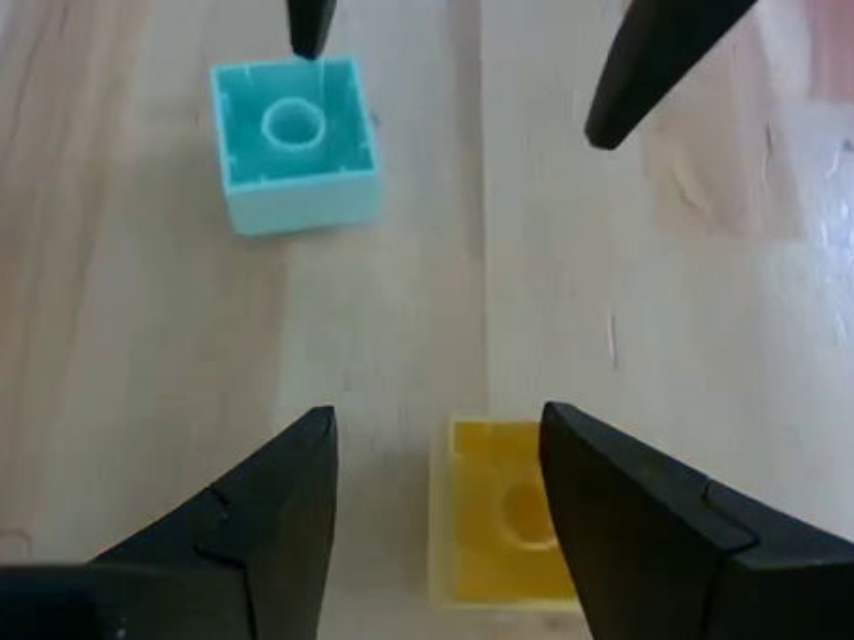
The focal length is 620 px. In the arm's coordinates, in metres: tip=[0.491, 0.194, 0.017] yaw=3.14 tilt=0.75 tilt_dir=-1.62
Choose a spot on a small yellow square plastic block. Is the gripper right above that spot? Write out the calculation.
Small yellow square plastic block: at (506, 537)
Spot straight below the gripper: (447, 450)
Gap right in the picture ≈ 0.010 m
Gap up in the picture ≈ -0.016 m
Picture right, in the arm's axes = (cos(yaw), sin(yaw)) = (cos(3.14), sin(3.14)) = (-1.000, 0.002)
Picture up, in the arm's axes = (-sin(yaw), cos(yaw)) = (-0.002, -1.000)
Move = gap right × picture right + gap up × picture up = 0.010 × (-1.000, 0.002) + (-0.016) × (-0.002, -1.000) = (-0.010, 0.016) m
Target = tip + move = (0.491, 0.194) + (-0.010, 0.016) = (0.481, 0.210) m
Length of the move = √((-0.010)² + 0.016²) = 0.019 m
Lined up (within 0.02 m)? 0.019 < 0.02, so yes
